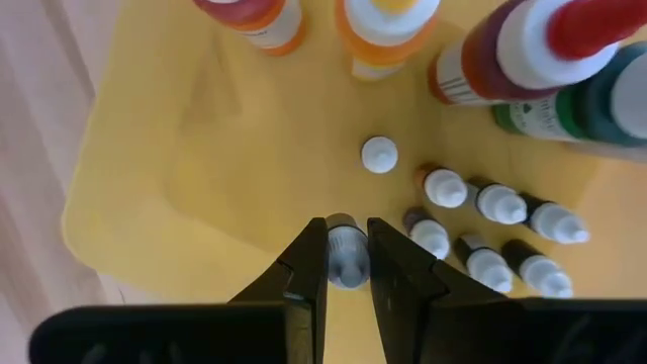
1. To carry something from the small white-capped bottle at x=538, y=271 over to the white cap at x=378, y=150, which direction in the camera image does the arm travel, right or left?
Left
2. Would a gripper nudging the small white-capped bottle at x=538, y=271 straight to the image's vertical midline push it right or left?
Left
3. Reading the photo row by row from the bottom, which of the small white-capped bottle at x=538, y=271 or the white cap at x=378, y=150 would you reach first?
The small white-capped bottle
